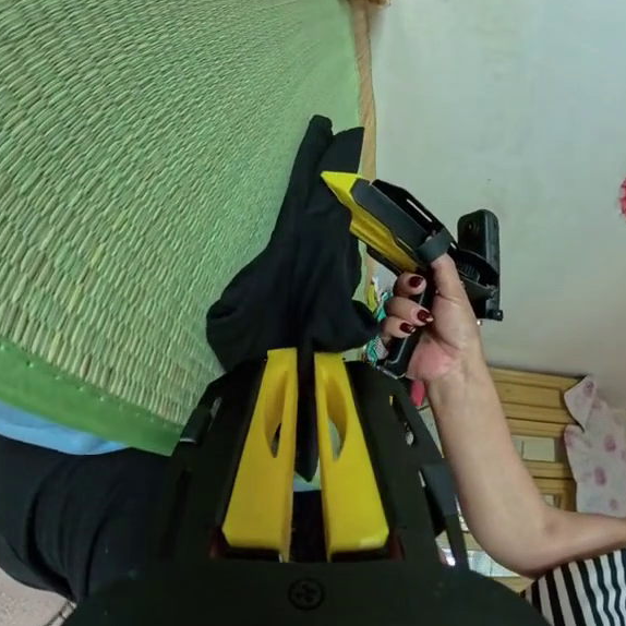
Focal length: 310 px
(1) How far into the scene is the spot at pixel (458, 136), counting from the camera?
Solution: About 100.3 cm
(2) What distance is the spot at pixel (543, 269) from the camera at?
Solution: About 138.2 cm
(3) between the spot at pixel (67, 157) and the spot at pixel (560, 351) which is further from camera
Solution: The spot at pixel (560, 351)
(4) depth check: the spot at pixel (488, 189) vs the spot at pixel (312, 164), which is farther
Solution: The spot at pixel (488, 189)
